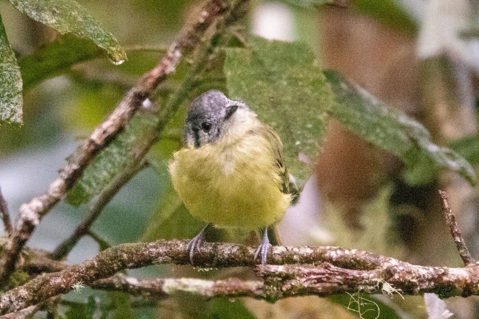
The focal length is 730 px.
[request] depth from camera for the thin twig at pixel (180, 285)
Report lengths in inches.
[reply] Maybe 12.3 inches.
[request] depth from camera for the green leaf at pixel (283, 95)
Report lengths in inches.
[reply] Maybe 11.9 inches.
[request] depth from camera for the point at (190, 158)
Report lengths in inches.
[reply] Maybe 12.3 inches.
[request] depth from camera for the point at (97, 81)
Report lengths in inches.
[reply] Maybe 15.7 inches.
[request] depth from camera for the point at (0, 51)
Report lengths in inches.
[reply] Maybe 9.3 inches.
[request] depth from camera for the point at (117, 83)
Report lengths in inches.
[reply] Maybe 15.8 inches.
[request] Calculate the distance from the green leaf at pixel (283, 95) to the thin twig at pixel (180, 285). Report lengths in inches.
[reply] Best guess: 3.7 inches.
